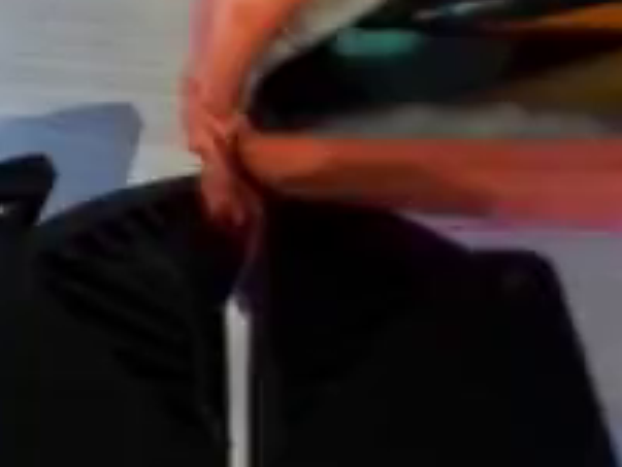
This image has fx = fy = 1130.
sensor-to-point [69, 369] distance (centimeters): 12.7
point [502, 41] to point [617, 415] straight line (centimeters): 10.0
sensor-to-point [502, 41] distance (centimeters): 22.5
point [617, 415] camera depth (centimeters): 27.5
